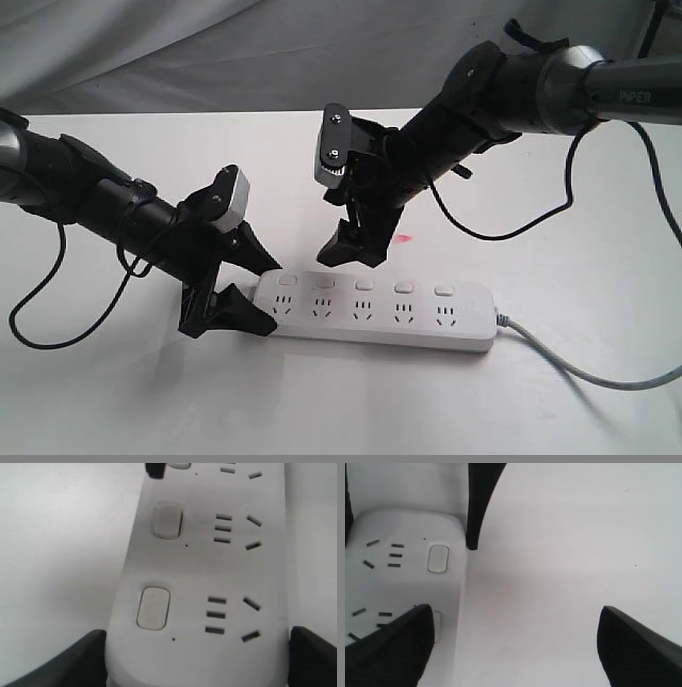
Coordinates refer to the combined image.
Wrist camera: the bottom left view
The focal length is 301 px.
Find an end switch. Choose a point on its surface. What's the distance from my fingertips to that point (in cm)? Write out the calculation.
Where the fingertips would meet: pixel (198, 662), depth ≈ 12.0 cm
End switch: pixel (153, 608), depth ≈ 11.6 cm
Forward = object depth - fingertip depth = 11.6 - 12.0 = -0.4 cm
Right of the fingertips ≈ -1.8 cm
Down from the fingertips ≈ -2.2 cm
Distance = sqrt(forward^2 + right^2 + down^2) = sqrt((-0.4)^2 + (-1.8)^2 + (-2.2)^2) = 2.9 cm
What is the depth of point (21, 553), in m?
0.15
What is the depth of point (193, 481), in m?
0.15
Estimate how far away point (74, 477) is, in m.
0.18
